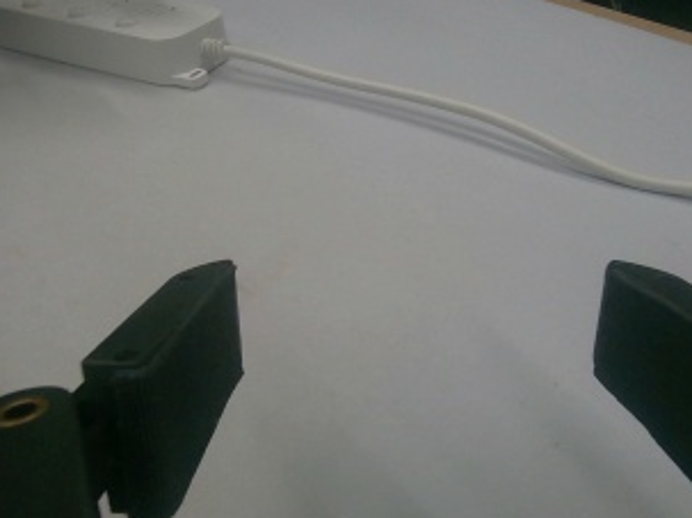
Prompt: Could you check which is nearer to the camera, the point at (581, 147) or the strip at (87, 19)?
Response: Going with the point at (581, 147).

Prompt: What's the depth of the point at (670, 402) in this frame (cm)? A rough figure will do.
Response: Around 8 centimeters.

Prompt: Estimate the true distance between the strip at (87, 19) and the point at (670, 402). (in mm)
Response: About 385 millimeters, straight-line.

